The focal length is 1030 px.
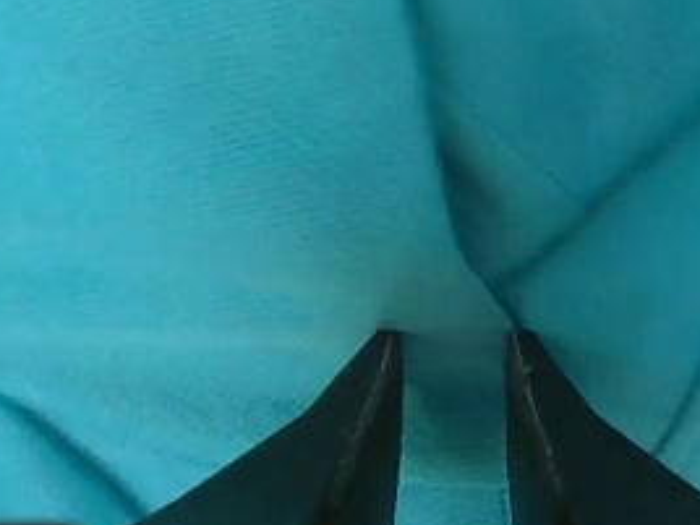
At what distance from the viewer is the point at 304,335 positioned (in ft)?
0.506

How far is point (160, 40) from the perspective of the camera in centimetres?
14.0

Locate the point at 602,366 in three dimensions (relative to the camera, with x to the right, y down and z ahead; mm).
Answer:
(36, 15, 144)

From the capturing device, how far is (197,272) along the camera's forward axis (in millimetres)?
153

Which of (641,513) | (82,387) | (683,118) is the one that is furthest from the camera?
(82,387)

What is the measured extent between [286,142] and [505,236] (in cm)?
3.3

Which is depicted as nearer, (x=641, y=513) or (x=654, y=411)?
(x=641, y=513)

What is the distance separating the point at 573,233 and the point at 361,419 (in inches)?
1.73

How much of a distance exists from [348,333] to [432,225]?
2.2cm

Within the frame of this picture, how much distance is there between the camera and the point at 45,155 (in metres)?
0.152

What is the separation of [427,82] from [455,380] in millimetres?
46

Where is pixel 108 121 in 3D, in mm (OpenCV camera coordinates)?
(-33, -20, 147)

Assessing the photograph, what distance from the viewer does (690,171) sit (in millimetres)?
129

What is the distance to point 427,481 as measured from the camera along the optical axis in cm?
16.1

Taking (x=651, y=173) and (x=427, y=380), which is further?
(x=427, y=380)

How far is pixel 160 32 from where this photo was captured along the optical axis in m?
0.140

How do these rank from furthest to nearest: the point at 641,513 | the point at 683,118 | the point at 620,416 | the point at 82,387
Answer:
the point at 82,387 > the point at 620,416 > the point at 683,118 > the point at 641,513

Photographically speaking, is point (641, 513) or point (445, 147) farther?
point (445, 147)

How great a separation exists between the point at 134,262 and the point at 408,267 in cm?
4.1

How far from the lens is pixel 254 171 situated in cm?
14.4

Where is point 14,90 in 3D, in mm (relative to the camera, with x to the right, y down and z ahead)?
(-47, -24, 149)

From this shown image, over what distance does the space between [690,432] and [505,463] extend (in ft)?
0.092

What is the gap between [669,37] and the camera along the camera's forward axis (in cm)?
12.2
